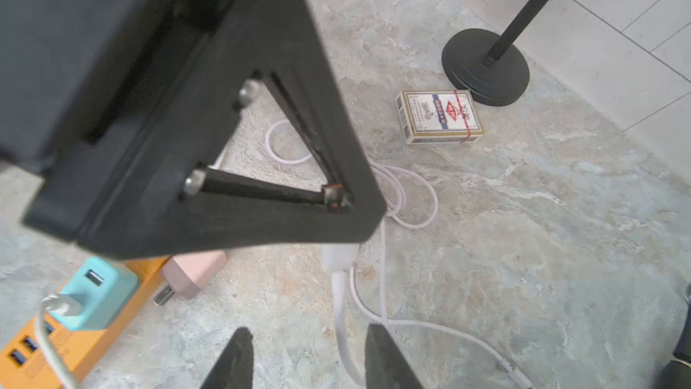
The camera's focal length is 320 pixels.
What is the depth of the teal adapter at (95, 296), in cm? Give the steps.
True size: about 4.0 cm
Endpoints: (72, 277), (117, 314)
Size in pixels = sqrt((117 - 72)^2 + (314 - 277)^2) = 58 px
Distance from the camera = focal length * true size / size in pixels = 320 * 4.0 / 58 = 22.1 cm
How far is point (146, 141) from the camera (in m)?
0.068
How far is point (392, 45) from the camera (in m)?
0.446
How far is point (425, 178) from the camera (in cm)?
36.2
